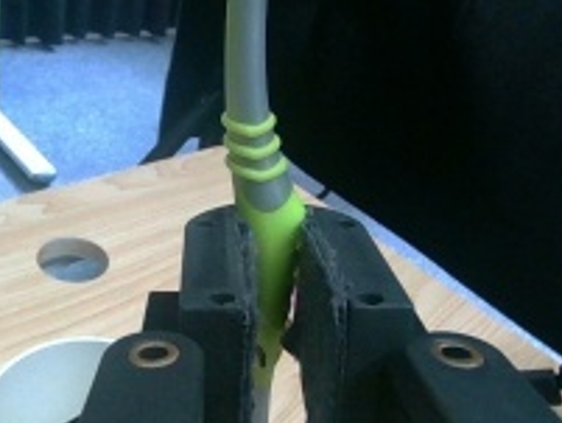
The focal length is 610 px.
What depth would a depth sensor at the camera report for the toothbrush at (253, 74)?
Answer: 0.09 m
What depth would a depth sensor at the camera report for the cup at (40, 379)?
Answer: 0.22 m
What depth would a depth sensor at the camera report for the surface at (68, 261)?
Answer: 0.42 m
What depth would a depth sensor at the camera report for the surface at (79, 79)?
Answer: 2.01 m
